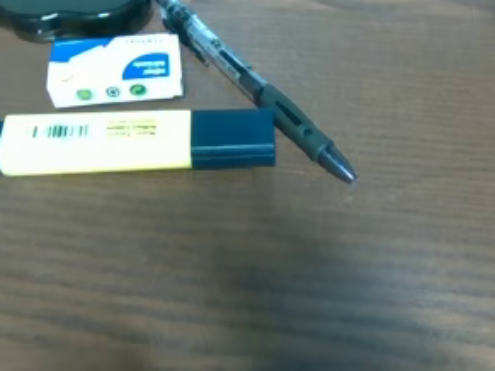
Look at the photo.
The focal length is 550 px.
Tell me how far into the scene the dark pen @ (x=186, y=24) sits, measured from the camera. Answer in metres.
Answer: Close to 0.259 m.
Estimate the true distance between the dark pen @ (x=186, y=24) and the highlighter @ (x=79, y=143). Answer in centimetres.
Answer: It's about 8.4 cm.
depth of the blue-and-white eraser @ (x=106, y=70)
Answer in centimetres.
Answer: It's about 23.3 cm away.
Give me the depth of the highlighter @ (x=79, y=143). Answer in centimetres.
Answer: Its depth is about 21.5 cm.
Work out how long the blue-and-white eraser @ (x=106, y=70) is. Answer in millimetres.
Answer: 55 mm end to end.
